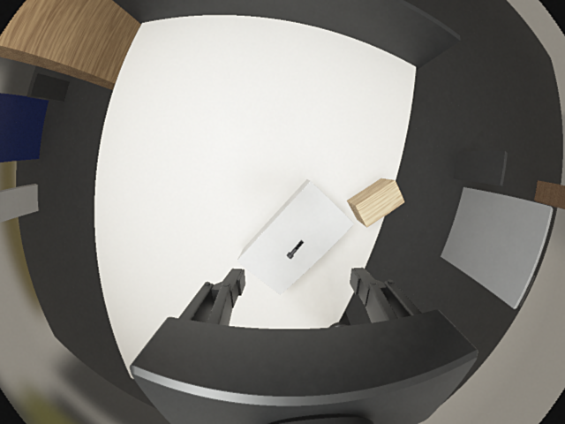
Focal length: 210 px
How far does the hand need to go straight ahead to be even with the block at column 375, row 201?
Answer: 286 millimeters
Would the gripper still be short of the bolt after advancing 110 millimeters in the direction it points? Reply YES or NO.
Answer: YES
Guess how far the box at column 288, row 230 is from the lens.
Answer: 460 millimeters
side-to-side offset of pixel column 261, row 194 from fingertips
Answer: left by 76 millimeters
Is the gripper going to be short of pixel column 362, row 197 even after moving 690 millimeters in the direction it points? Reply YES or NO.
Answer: NO
